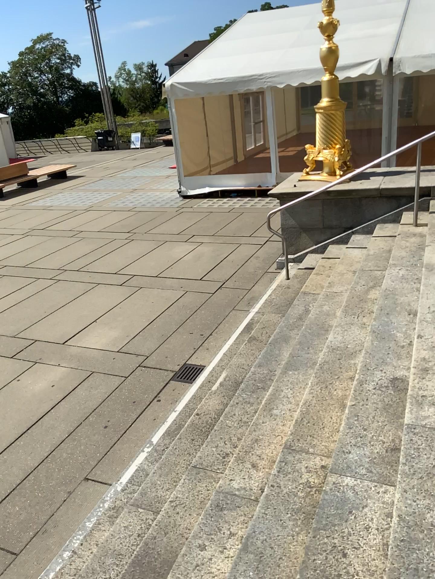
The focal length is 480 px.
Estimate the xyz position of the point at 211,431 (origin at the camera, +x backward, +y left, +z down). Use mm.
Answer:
(-3254, 39, 1009)

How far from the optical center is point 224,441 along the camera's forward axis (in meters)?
3.05

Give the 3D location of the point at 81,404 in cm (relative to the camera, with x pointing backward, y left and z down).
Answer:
(-434, 122, 110)

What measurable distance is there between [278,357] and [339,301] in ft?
2.91

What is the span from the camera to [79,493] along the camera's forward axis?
130 inches

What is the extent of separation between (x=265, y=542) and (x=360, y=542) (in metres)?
0.41

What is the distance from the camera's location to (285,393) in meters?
3.23

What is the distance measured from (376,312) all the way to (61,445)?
2698 millimetres

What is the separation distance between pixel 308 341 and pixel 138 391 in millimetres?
1663

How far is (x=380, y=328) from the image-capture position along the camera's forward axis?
11.2 feet

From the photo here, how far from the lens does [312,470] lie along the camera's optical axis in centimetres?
237

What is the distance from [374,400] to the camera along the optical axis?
2594 millimetres

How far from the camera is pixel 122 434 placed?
152 inches

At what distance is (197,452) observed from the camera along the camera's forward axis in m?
3.07

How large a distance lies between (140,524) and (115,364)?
2490mm

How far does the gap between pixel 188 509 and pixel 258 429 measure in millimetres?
650

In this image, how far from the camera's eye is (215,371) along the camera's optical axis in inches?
168

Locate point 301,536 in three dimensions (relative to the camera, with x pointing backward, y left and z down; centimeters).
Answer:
(-205, -36, 108)
